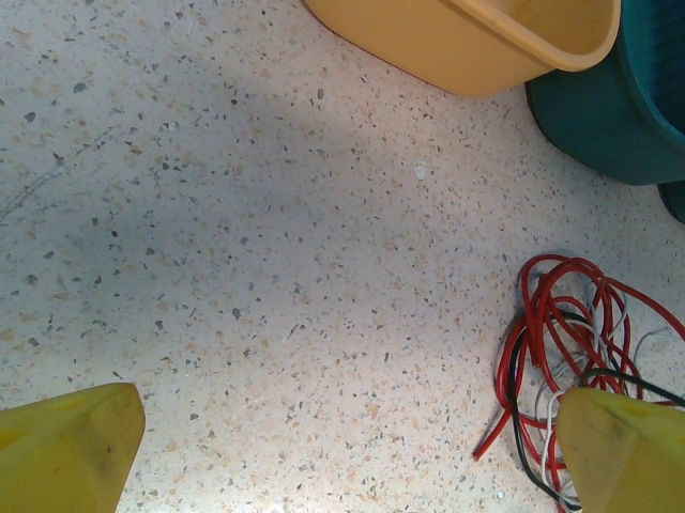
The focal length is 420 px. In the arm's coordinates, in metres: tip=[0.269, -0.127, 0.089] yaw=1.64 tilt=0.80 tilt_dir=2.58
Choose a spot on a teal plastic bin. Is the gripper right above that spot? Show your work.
Teal plastic bin: pixel (614, 114)
Going straight down, the gripper lands at: (243, 370)
Offset right in the image ≈ 0.179 m
Offset up in the image ≈ 0.128 m
Image right, in the arm's axes = (cos(yaw), sin(yaw)) = (cos(1.64), sin(1.64)) = (-0.069, 0.998)
Image up, in the arm's axes = (-sin(yaw), cos(yaw)) = (-0.998, -0.069)
Move = offset right × image right + offset up × image up = 0.179 × (-0.069, 0.998) + 0.128 × (-0.998, -0.069) = (-0.140, 0.170) m
Target = tip + move = (0.269, -0.127) + (-0.140, 0.170) = (0.129, 0.043) m
Length of the move = √((-0.140)² + 0.170²) = 0.220 m
Lined up (within 0.02 m)? 0.220 ≥ 0.02, so no
